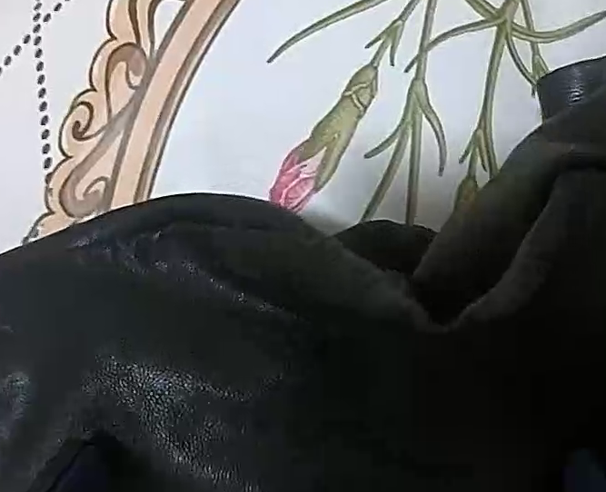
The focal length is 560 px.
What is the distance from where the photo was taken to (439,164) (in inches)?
6.53

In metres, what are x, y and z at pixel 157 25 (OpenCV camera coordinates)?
(-0.051, -0.077, 0.181)

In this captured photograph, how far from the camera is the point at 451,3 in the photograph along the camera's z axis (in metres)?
0.169

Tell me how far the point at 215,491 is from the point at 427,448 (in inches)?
1.73

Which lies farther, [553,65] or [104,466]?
[553,65]

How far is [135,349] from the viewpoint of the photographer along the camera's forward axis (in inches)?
4.36

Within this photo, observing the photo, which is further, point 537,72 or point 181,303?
point 537,72

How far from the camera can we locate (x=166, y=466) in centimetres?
10.8

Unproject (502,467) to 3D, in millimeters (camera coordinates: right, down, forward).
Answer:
(40, 45, 102)

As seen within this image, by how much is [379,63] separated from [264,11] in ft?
0.140

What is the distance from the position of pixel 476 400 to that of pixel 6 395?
0.349 feet

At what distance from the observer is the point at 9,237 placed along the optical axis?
177mm

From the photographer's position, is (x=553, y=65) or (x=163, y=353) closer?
(x=163, y=353)

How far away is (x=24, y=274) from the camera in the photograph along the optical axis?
0.406ft

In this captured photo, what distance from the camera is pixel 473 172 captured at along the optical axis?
0.164 meters

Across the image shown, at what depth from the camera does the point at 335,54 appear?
6.80 inches

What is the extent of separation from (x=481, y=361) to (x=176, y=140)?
119 millimetres

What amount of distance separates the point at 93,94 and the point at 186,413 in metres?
0.124

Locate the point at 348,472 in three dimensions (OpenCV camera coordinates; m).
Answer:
(0.009, 0.044, 0.103)

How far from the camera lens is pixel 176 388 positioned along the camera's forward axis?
0.108 meters

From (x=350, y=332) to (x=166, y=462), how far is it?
4.7cm
